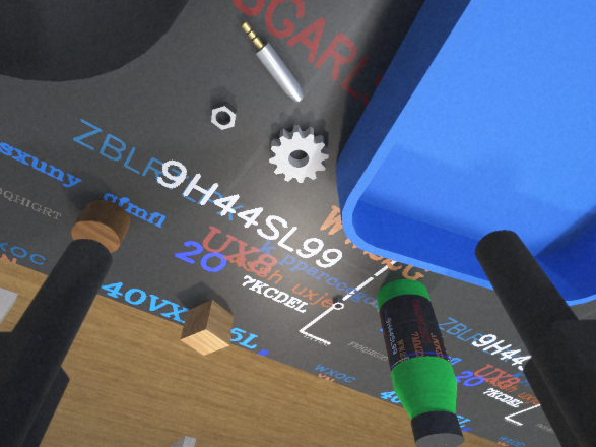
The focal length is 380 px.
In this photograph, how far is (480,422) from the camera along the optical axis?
0.507m

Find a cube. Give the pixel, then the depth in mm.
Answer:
[207,327], 313 mm

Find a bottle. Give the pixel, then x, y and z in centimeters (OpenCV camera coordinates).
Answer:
[419,364], at (8.3, 9.6, 26.0)

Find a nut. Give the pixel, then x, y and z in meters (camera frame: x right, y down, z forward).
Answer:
(220, 121), at (-0.044, -0.059, 0.216)

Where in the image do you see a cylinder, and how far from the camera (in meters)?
[102, 224], 0.244 meters

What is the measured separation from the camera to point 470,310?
1.124 ft

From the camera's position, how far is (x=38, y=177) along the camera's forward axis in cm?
24.6

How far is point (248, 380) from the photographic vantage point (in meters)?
2.200

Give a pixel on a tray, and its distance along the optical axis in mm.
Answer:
(495, 131), 221 mm

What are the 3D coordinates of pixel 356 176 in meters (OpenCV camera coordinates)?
(0.031, -0.025, 0.198)

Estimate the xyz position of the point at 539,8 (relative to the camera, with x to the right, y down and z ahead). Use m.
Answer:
(0.114, -0.102, 0.178)

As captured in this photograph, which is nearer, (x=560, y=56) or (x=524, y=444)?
(x=560, y=56)

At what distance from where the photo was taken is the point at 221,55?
0.195 m

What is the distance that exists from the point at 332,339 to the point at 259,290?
0.103m

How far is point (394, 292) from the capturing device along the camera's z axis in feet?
1.011

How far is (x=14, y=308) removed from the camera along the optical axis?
1.739 meters

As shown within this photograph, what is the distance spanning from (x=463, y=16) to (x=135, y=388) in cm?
259.9

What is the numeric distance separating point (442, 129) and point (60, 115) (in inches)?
8.76

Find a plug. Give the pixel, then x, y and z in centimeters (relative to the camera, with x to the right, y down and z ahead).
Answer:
(275, 65), at (-1.1, -8.0, 19.0)

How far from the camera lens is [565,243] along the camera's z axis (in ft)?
0.926

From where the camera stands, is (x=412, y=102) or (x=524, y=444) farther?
(x=524, y=444)

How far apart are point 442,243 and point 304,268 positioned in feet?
0.351

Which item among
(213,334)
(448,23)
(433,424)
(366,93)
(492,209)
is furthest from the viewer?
(213,334)
